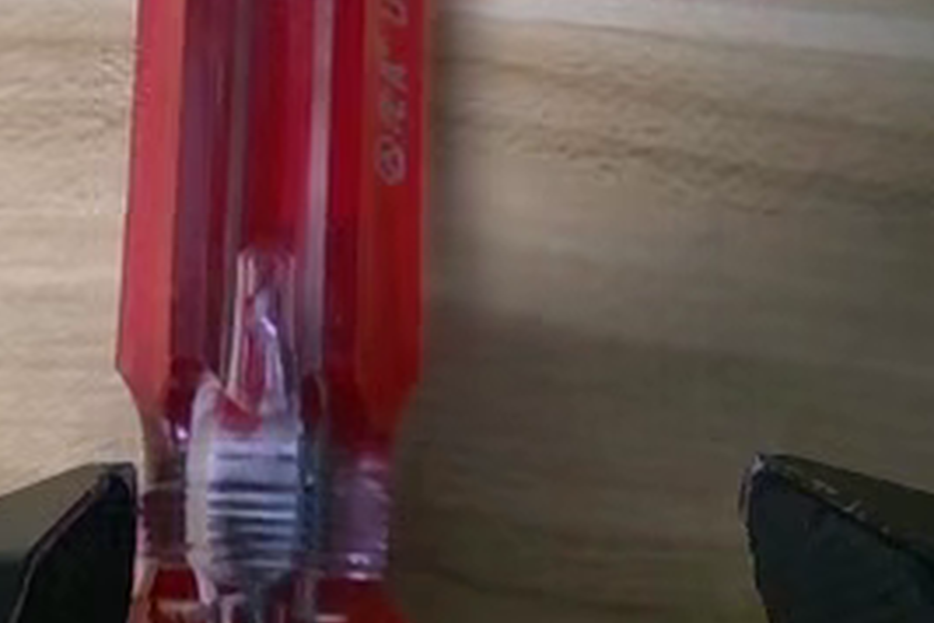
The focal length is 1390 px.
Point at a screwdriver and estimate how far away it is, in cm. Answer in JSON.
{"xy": [267, 327], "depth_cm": 10.8}
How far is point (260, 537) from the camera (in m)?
0.10
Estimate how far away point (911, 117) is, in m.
0.12
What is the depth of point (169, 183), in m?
0.11
